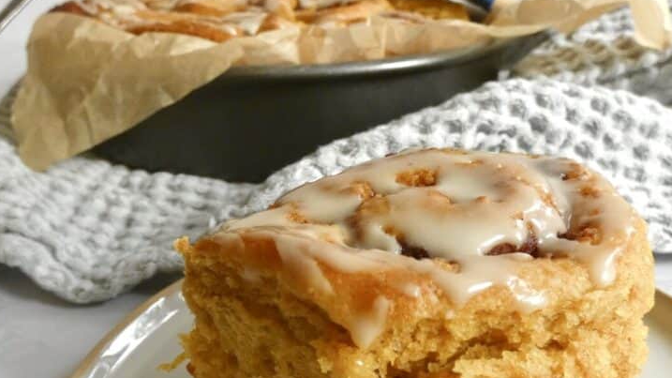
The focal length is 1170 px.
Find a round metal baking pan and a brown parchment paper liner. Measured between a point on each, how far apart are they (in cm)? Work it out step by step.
Round metal baking pan: pixel (296, 109), depth ≈ 54.2 cm
Brown parchment paper liner: pixel (171, 68), depth ≈ 53.8 cm
Difference across the image ≈ 6.1 cm
Depth difference = 54.2 − 53.8 = 0.4 cm
Straight-line distance = √(difference across the image² + depth difference²) = √(6.1² + 0.4²) = 6.1 cm
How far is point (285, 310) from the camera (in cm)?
37.5
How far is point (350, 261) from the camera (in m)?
0.364
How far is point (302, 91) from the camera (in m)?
0.536
